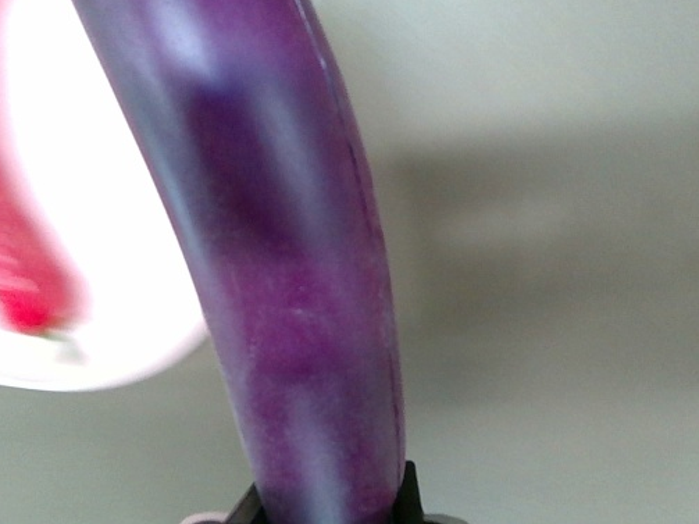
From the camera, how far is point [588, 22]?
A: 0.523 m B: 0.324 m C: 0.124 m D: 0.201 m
D
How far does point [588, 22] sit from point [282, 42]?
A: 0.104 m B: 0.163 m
B
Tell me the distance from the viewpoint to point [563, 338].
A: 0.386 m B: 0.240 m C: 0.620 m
B
